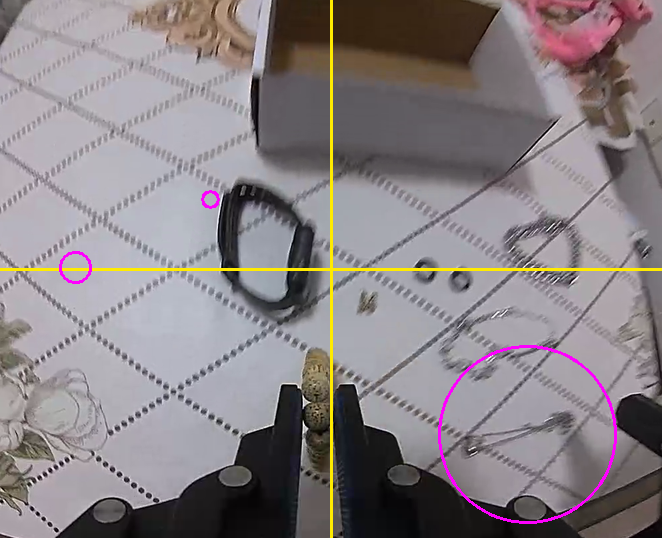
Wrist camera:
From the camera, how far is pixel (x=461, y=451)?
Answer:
23.1 centimetres.
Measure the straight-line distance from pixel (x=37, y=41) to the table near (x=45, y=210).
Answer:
21.9 centimetres.
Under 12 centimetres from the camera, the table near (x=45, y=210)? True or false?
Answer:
False.
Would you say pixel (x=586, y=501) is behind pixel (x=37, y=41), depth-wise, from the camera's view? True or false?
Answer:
False.
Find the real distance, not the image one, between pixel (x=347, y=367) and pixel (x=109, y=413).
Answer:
14.6 centimetres.
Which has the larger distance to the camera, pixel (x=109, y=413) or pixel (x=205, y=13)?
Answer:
Pixel (x=205, y=13).
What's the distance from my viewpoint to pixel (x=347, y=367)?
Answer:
23.7 centimetres.
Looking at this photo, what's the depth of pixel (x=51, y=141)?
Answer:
25.4 centimetres.
